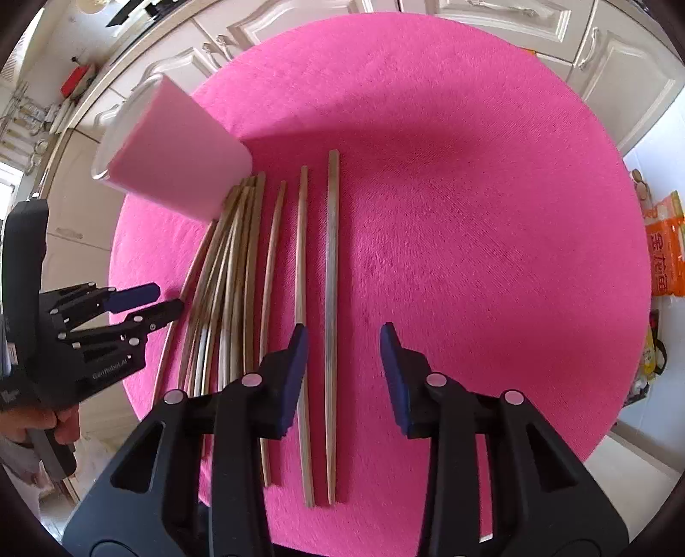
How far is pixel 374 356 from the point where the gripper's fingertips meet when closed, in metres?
0.024

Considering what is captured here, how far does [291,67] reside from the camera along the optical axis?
0.203 meters

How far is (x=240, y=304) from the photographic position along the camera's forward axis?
6.49 inches

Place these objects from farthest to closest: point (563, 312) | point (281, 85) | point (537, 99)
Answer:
point (281, 85) → point (537, 99) → point (563, 312)

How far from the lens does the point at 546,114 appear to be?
133 millimetres

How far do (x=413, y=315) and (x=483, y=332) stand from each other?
0.137 ft

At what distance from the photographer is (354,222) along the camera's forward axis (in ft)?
0.517

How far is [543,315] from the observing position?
118mm

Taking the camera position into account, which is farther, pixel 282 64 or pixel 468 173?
pixel 282 64

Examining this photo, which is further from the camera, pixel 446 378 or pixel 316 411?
pixel 316 411

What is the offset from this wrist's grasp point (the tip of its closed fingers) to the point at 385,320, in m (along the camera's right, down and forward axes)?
(0.021, -0.006, 0.014)

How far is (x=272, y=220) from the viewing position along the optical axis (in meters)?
0.174

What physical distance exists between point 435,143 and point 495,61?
4.82 inches

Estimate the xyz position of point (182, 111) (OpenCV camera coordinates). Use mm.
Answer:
(-94, -89, 112)

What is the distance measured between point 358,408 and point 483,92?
0.236 meters

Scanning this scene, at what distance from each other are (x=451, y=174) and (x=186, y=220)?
211 millimetres

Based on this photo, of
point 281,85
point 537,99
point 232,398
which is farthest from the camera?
point 281,85

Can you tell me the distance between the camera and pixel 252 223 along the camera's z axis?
0.173 m

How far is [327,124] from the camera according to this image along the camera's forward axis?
0.177 meters

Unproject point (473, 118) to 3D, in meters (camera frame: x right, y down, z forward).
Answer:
(0.090, -0.102, 0.149)

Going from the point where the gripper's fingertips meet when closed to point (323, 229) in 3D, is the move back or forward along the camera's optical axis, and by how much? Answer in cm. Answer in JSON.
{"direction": "forward", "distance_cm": 3.3}

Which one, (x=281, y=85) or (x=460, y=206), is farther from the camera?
(x=281, y=85)

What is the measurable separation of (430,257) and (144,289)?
21.4cm

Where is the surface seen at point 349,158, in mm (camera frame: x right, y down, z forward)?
(3, -70, 167)

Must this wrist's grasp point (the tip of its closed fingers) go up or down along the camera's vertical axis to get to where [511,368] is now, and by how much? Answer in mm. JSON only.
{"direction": "down", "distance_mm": 22}

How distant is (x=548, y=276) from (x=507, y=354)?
5.2 centimetres

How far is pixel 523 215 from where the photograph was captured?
13.1 cm
